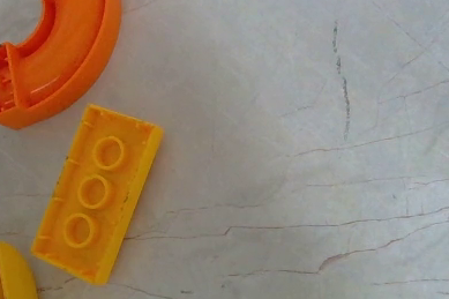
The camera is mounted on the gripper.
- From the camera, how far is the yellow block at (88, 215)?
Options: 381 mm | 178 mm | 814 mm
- 178 mm
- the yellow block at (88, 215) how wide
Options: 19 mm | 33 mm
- 33 mm
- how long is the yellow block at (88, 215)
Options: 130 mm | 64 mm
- 64 mm
